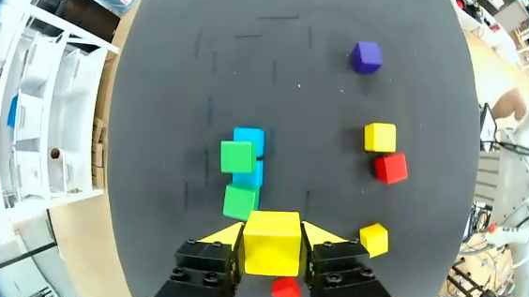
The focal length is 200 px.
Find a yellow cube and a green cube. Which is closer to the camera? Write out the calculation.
Yellow cube: at (272, 232), depth ~ 9.7 cm
Green cube: at (238, 159), depth ~ 18.6 cm
Compare the depths: 9.7 < 18.6
Closer: yellow cube
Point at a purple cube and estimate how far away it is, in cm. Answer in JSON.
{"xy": [366, 54], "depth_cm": 19.9}
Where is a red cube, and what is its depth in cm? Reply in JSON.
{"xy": [390, 167], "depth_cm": 20.0}
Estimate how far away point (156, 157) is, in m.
0.258
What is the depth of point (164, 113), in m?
0.256
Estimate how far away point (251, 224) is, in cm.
10.6
